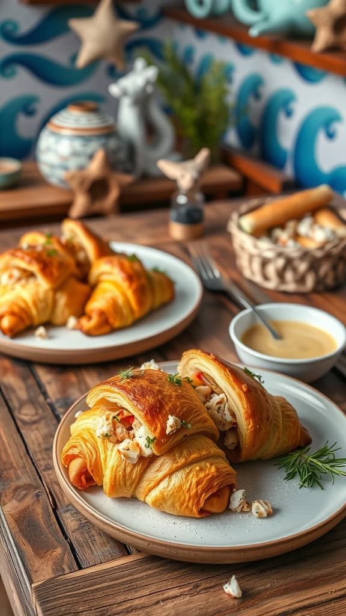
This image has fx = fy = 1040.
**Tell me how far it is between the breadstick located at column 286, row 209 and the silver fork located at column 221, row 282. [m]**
0.118 m

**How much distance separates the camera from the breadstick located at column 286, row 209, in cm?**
121.4 cm

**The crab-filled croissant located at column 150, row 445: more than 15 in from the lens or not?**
yes

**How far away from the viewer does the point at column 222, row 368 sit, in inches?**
34.9 in

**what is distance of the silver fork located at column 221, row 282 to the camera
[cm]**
118.6 cm

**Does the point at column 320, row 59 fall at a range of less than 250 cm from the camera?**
yes

